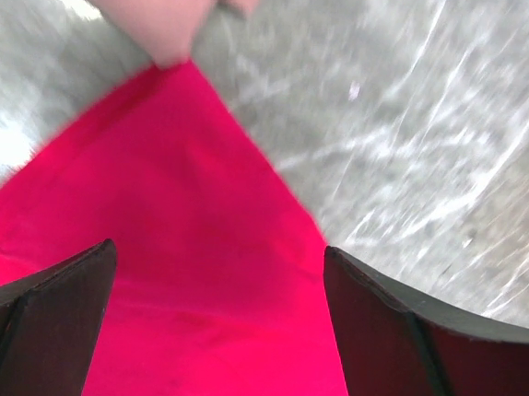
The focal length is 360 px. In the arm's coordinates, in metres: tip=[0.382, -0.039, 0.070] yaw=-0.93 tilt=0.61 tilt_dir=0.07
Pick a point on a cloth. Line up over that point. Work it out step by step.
Cloth: pixel (217, 338)
Going straight down, the gripper lands at: (185, 204)
Error right in the image ≈ 0.018 m
Error up in the image ≈ -0.101 m
Image right, in the arm's axes = (cos(yaw), sin(yaw)) = (cos(-0.93), sin(-0.93)) = (0.598, -0.802)
Image up, in the arm's axes = (-sin(yaw), cos(yaw)) = (0.802, 0.598)
Move = error right * image right + error up * image up = 0.018 * (0.598, -0.802) + (-0.101) * (0.802, 0.598) = (-0.070, -0.075) m
Goal = tip + move = (0.382, -0.039) + (-0.070, -0.075) = (0.312, -0.114) m
Distance to move = sqrt((-0.070)^2 + (-0.075)^2) = 0.103 m
Lined up before the move (within 0.02 m)? 0.103 >= 0.02, so no
